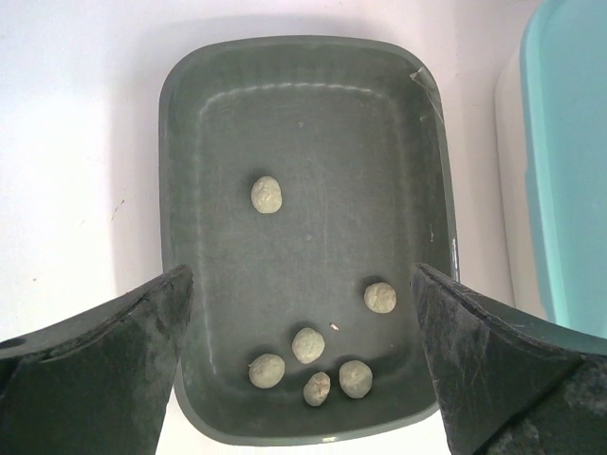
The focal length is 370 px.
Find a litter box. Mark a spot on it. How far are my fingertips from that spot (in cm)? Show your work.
Where the fingertips would meet: pixel (300, 274), depth ~ 14.9 cm
Litter box: pixel (336, 118), depth ~ 39.1 cm
Forward = object depth - fingertip depth = 39.1 - 14.9 = 24.2 cm
Right of the fingertips ~ 3.4 cm
Down from the fingertips ~ -13.5 cm
Distance = sqrt(forward**2 + right**2 + down**2) = sqrt(24.2**2 + 3.4**2 + (-13.5)**2) = 27.9 cm
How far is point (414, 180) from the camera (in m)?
0.382
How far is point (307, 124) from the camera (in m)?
0.387
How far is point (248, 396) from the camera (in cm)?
35.7
